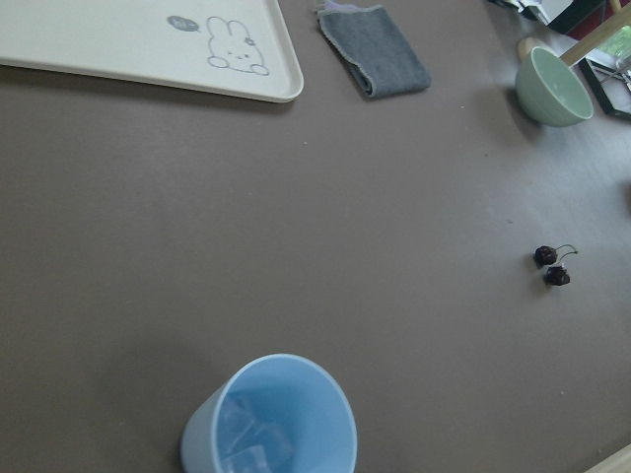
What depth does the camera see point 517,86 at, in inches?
25.2 in.
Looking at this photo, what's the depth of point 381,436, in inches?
13.1 in.
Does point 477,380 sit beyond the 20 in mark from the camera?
No.
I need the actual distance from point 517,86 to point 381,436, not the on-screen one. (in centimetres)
52.6 cm.
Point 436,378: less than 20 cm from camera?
No.
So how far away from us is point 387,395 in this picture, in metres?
0.349 m.
